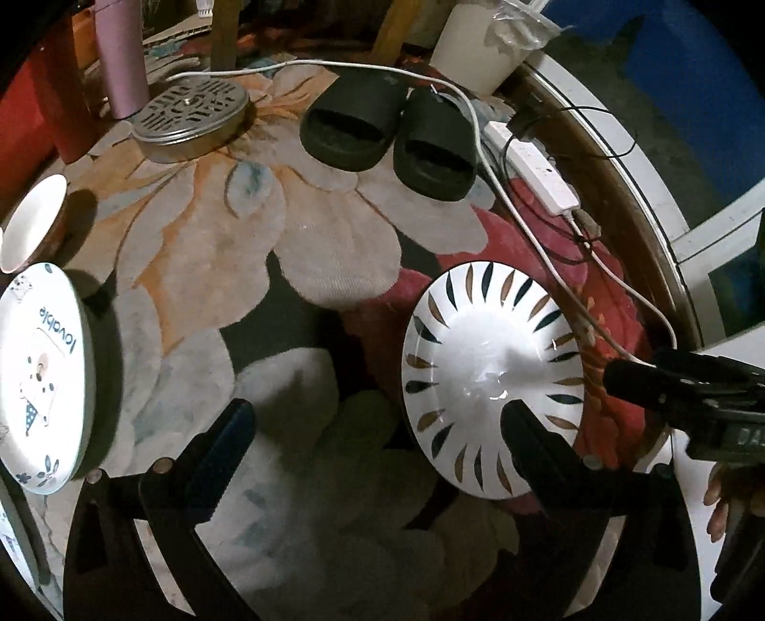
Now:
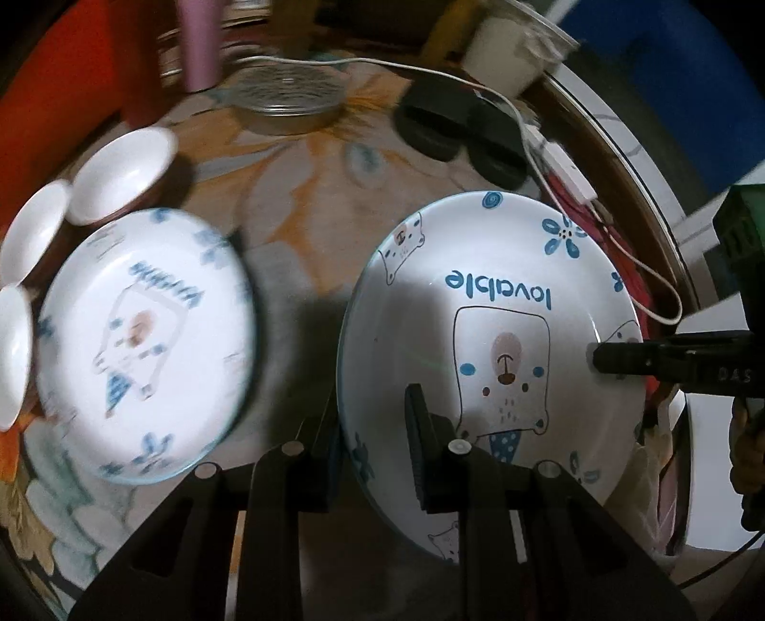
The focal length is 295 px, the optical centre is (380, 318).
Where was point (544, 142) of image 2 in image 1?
[511, 142]
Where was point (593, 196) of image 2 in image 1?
[573, 205]
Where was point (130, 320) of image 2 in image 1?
[36, 359]
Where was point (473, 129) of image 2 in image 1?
[400, 129]
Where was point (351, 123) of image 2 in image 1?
[252, 138]
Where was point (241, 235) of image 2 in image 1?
[111, 282]
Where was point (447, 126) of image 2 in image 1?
[362, 128]
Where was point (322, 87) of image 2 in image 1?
[219, 103]
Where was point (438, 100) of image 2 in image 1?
[353, 98]
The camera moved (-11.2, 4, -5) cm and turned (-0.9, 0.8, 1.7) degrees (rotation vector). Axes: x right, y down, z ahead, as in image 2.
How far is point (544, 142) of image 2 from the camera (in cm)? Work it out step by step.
Same point in image 1: (511, 142)
Lens distortion: too large to triangulate
Depth ~ 40.3 cm
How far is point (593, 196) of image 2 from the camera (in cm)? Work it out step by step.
Same point in image 1: (573, 205)
Lens distortion: too large to triangulate
Depth ~ 41.1 cm
